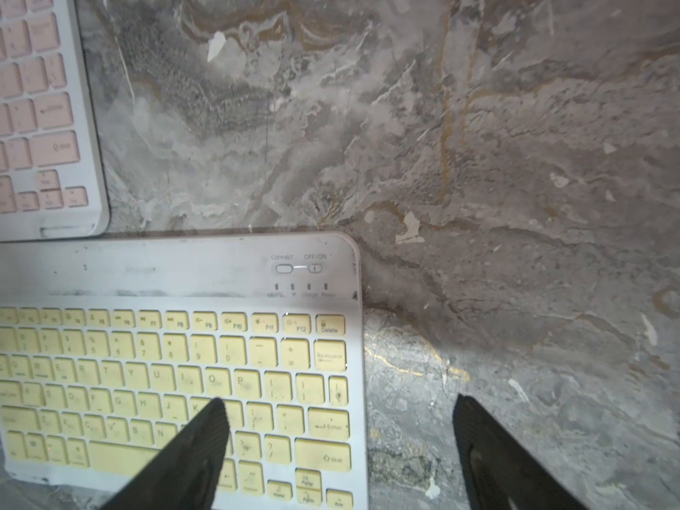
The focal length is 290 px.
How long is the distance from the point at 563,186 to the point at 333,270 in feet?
0.33

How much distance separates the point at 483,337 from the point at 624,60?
0.11 m

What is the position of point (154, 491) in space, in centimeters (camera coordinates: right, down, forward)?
(-4.0, 4.7, 6.2)

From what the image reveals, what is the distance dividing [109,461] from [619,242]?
287mm

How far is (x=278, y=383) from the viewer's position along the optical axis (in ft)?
0.49

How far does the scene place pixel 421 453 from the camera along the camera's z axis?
0.14 m

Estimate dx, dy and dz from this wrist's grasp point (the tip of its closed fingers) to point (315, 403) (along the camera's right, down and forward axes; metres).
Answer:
(-0.014, 0.020, 0.049)

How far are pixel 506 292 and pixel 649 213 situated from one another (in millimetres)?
58

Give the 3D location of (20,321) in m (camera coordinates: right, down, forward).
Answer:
(-0.194, 0.038, 0.176)

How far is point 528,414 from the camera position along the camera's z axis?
128 mm

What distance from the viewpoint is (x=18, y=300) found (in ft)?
0.57

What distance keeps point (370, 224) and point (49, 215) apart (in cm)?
17.7

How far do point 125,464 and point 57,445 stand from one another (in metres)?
0.05

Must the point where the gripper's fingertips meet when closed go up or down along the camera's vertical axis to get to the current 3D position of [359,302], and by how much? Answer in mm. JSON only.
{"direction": "up", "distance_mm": 29}

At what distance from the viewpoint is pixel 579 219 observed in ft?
0.37

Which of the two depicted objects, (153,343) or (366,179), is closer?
(366,179)

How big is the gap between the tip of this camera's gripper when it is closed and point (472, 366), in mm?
67

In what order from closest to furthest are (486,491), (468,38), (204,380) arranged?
(486,491) < (468,38) < (204,380)

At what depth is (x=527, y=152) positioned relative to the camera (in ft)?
0.37

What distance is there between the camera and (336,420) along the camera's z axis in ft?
0.47

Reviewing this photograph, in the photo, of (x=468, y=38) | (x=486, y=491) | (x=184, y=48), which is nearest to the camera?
(x=486, y=491)

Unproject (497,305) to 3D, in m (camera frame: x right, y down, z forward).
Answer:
(0.069, 0.020, 0.123)

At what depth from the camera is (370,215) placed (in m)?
0.13

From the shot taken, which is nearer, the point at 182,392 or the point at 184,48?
the point at 184,48

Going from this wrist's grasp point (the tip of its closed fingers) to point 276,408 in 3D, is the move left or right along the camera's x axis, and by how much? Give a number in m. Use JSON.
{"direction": "left", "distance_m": 0.036}

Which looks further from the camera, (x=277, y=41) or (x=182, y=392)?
(x=182, y=392)

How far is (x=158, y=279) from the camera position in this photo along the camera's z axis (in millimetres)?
152
